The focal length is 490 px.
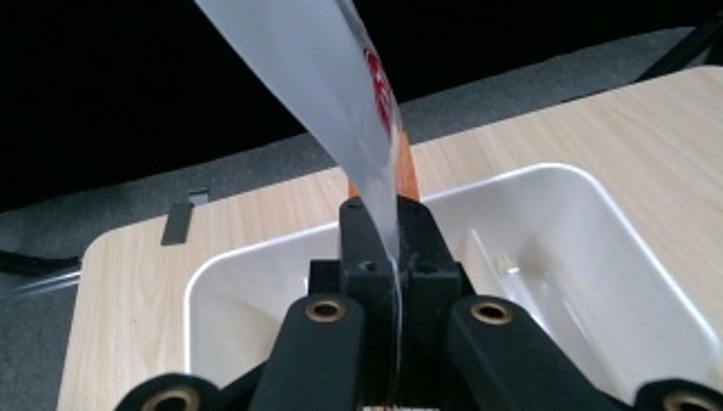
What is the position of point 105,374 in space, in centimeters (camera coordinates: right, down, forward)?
(-18.4, 12.1, 33.9)

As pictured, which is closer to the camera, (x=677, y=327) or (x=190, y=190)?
(x=677, y=327)

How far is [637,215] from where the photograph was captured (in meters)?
0.366

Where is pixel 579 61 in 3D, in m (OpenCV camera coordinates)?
(0.528, -0.351, 1.204)

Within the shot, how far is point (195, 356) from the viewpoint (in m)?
0.244

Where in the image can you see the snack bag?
(329, 63)

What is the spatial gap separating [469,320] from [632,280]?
0.742ft

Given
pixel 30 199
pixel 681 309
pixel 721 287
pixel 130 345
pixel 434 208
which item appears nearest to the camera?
pixel 681 309

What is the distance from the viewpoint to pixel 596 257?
28.6 centimetres

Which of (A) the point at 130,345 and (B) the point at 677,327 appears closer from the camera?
(B) the point at 677,327

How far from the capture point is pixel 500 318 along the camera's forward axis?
0.234 ft

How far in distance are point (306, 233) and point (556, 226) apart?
158 mm

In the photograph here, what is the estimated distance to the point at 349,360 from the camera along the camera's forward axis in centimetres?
6.1

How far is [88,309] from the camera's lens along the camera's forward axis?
37.6cm

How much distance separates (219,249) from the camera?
0.398 metres

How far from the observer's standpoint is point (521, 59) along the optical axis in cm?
115.1

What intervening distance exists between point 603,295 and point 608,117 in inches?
8.13

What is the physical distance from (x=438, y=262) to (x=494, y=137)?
0.373m
